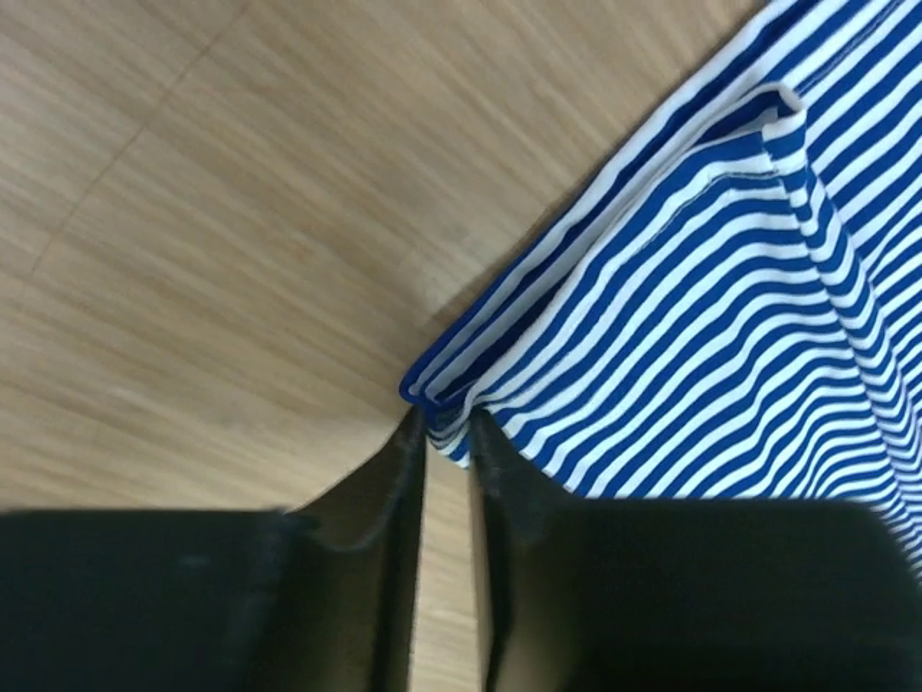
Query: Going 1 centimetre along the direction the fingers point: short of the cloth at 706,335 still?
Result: Yes.
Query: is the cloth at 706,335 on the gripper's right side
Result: Yes.
